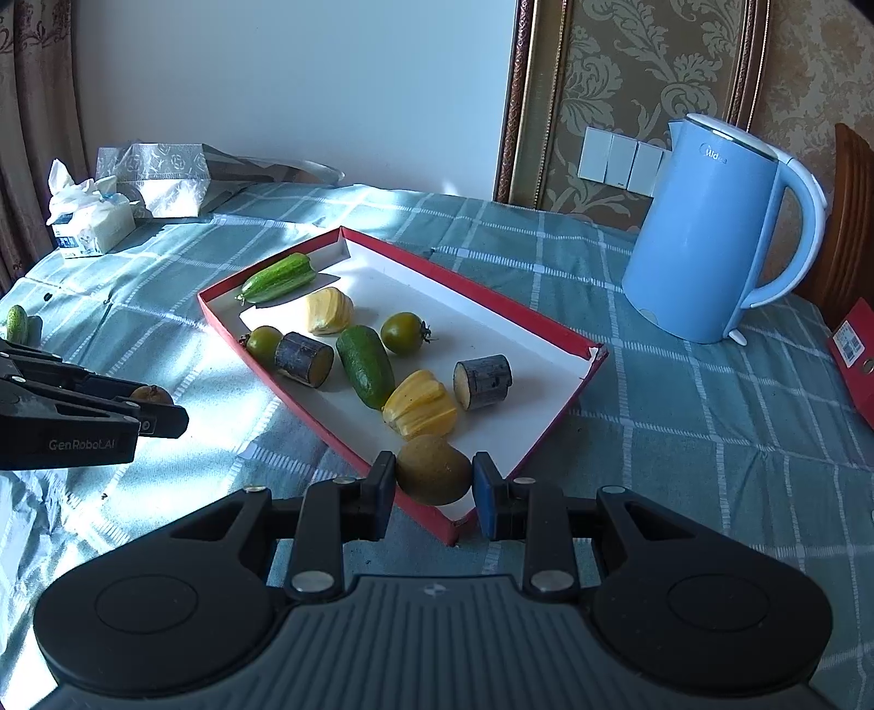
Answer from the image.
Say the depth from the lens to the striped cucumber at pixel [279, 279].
Roughly 37.2 cm from the viewpoint.
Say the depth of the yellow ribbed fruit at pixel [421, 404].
Roughly 27.2 cm from the viewpoint.
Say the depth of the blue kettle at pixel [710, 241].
Roughly 32.8 cm from the viewpoint.
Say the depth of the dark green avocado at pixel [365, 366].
Roughly 28.7 cm from the viewpoint.
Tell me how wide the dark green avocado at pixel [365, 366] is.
My estimate is 3.3 cm.
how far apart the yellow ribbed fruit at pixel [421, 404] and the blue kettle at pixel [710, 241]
I get 32.7 cm.
